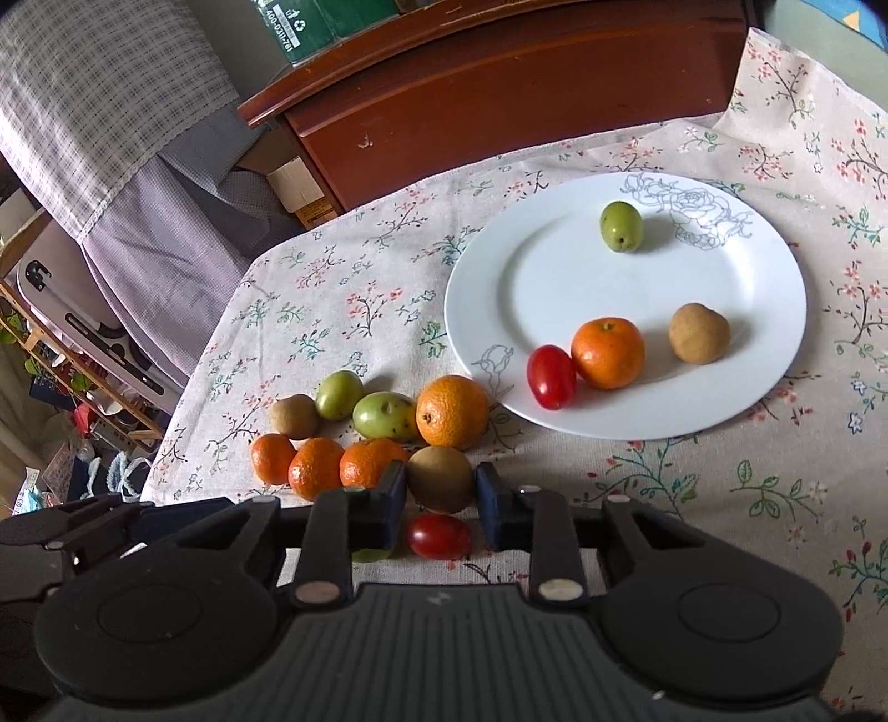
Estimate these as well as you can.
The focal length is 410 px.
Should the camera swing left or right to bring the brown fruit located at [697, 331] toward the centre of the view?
Right.
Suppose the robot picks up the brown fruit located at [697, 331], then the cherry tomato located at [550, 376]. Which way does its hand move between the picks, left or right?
Left.
